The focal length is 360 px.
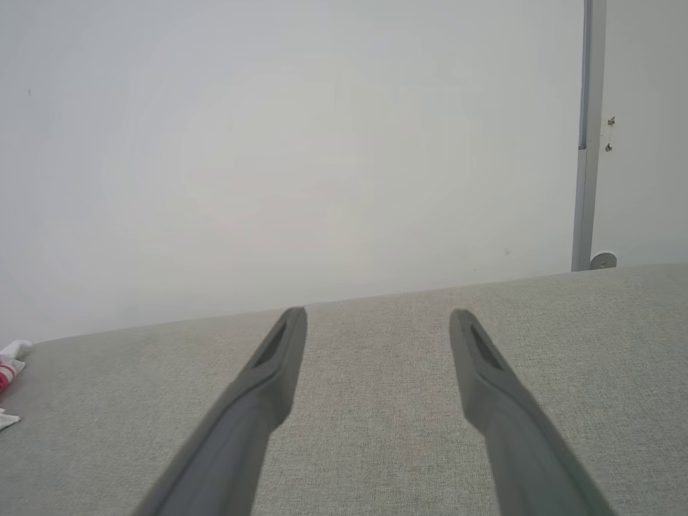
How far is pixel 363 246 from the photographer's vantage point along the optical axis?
21.92 inches

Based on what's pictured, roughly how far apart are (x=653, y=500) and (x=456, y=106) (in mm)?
433

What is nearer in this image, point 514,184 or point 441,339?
point 441,339

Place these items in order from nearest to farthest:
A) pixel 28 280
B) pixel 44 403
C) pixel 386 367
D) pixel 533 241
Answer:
pixel 386 367
pixel 44 403
pixel 533 241
pixel 28 280

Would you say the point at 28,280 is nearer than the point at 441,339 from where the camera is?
No

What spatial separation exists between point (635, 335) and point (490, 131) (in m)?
0.308

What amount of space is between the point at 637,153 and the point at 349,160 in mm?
420

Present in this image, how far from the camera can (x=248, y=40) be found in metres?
0.456

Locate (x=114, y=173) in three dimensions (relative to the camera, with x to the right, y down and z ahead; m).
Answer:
(-0.341, -0.126, 0.556)

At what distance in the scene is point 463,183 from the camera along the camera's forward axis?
1.631ft

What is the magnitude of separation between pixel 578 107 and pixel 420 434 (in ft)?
1.480

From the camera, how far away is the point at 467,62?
43.5cm

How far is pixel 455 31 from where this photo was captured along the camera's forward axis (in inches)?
16.63

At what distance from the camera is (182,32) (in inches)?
18.17

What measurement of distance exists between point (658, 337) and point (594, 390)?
80mm

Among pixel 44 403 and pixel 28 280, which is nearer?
pixel 44 403

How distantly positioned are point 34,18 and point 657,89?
83.8 cm

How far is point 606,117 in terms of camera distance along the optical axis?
47.0cm

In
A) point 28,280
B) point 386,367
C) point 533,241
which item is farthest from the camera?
point 28,280

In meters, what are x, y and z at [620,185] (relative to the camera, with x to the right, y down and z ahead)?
(0.414, -0.109, 0.506)

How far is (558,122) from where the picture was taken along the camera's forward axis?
449mm

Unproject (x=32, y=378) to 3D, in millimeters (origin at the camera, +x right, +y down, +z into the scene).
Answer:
(-388, 150, 467)

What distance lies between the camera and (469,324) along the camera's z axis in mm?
90
